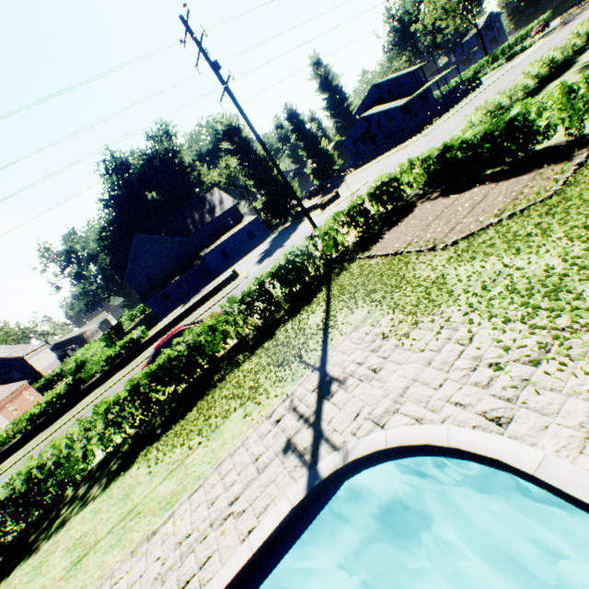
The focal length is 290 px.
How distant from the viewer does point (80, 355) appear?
2545cm

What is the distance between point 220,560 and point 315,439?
7.75 feet

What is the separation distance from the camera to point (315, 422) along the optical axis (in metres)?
6.02

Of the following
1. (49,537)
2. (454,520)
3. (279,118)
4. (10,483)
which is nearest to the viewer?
(454,520)

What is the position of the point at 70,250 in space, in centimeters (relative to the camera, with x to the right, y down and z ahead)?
(-5583, -1089, 7338)

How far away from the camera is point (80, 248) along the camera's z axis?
2835 inches

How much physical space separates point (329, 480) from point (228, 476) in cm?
249

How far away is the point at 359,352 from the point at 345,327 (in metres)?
1.50

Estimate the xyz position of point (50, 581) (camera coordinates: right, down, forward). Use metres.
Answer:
(-5.72, 6.71, 6.89)

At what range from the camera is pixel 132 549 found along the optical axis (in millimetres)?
6125

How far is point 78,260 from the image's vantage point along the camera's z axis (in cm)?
7338

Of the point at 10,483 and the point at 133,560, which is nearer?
the point at 133,560

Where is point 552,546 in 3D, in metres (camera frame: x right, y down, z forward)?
(3.70, 3.61, 4.23)

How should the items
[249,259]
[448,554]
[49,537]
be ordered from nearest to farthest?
[448,554]
[49,537]
[249,259]

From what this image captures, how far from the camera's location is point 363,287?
9820 mm

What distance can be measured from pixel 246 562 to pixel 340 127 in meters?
84.0

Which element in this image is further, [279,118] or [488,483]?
[279,118]

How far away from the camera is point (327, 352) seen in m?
7.96

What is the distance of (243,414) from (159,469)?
9.31 ft

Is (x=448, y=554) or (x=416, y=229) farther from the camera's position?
(x=416, y=229)

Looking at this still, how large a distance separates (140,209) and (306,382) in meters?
59.4

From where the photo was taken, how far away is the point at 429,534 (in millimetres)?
5492

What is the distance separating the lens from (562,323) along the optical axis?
15.1ft
